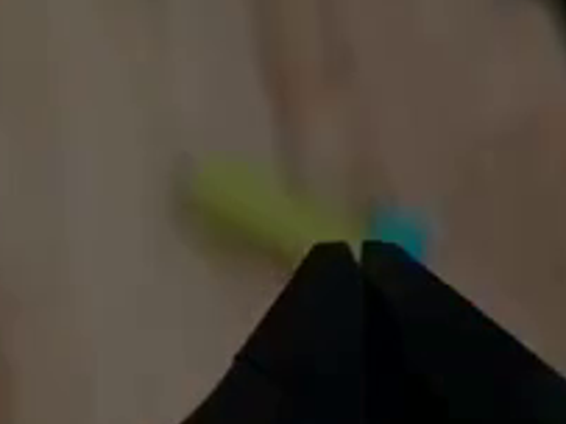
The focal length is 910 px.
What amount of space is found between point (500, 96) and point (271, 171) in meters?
0.152

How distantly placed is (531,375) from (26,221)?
271 mm

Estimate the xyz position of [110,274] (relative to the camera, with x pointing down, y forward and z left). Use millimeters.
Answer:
(22, 323, 61)

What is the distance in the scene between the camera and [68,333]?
0.307 meters

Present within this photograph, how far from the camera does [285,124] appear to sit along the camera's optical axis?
0.393 m

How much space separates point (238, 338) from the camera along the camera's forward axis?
1.093ft

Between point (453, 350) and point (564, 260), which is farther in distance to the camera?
point (564, 260)

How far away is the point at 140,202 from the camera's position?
344 millimetres

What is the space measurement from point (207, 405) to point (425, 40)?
0.413 meters

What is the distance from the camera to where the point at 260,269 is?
0.351 metres

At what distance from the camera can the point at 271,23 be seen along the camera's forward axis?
0.420 metres

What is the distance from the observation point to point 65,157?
1.113 ft

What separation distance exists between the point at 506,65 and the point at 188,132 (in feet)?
0.645

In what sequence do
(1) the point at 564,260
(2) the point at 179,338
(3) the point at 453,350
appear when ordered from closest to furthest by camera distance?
1. (3) the point at 453,350
2. (2) the point at 179,338
3. (1) the point at 564,260

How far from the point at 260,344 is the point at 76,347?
0.240m

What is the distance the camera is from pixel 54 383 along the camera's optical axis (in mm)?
297

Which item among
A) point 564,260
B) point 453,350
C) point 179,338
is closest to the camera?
point 453,350

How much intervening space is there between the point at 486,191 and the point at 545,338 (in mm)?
72

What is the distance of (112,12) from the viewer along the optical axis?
383 millimetres

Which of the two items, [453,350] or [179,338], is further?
[179,338]

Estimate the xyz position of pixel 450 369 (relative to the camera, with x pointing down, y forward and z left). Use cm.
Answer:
(1.2, 7.3, -1.3)

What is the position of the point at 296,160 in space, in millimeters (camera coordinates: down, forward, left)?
(-23, 386, -6)
